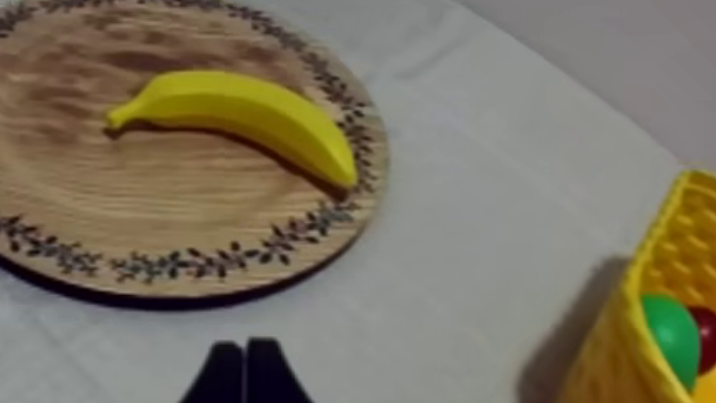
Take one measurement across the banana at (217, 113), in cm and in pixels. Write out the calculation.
Actual size ≈ 12.6 cm
Endpoints: (139, 94), (346, 144)
Apparent size = √((346 − 139)² + (144 − 94)²) = 213 px
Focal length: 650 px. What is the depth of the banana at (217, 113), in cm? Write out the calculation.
Depth = focal length × actual size ÷ apparent size = 650 × 12.6 ÷ 213 = 38.5 cm
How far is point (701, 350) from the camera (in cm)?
32.7
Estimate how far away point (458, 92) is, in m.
0.506
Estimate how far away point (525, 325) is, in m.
0.355
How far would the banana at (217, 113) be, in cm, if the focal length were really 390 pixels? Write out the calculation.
Depth = focal length × actual size ÷ apparent size = 390 × 12.6 ÷ 213 = 23.1 cm
